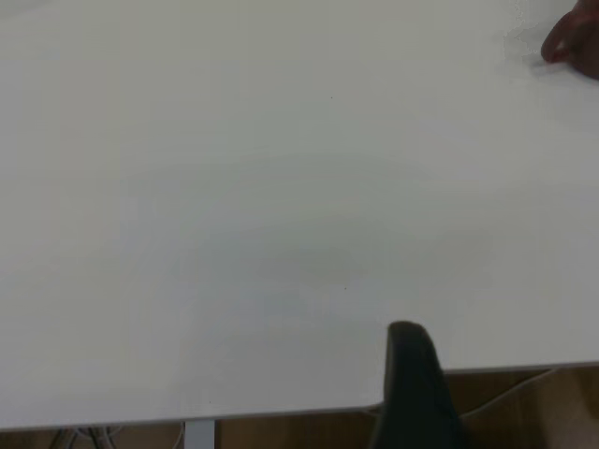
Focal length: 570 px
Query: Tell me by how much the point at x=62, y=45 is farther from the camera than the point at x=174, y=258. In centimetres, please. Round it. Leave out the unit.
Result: 10
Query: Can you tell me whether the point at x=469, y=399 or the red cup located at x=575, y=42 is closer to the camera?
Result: red cup located at x=575, y=42
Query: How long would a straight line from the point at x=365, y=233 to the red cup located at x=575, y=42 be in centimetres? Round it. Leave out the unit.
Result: 27
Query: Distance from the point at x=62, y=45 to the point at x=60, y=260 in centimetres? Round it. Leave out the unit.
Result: 24
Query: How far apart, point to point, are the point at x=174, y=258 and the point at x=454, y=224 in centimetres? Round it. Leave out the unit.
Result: 24
